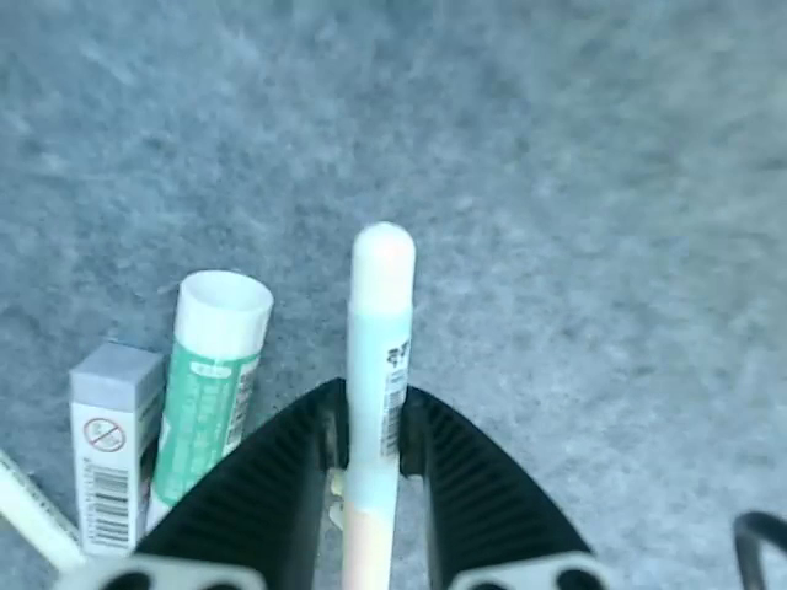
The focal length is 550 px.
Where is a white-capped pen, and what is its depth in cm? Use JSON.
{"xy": [380, 301], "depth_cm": 10.9}
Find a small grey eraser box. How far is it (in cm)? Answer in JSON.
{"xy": [111, 430], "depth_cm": 13.5}
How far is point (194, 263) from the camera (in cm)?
13.2
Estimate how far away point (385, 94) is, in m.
0.114
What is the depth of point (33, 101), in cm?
11.6
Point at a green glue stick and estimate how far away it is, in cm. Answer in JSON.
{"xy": [212, 375], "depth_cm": 12.4}
